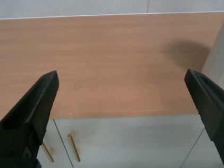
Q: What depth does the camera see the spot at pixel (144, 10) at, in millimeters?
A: 828 millimeters
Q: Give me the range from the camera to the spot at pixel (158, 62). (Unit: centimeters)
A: 53.3 centimeters
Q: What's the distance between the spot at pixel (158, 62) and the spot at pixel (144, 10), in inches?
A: 16.3 inches
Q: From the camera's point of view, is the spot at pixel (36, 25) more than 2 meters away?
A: No
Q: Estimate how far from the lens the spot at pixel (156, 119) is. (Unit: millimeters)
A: 420 millimeters
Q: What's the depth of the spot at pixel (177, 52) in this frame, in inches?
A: 22.6 inches
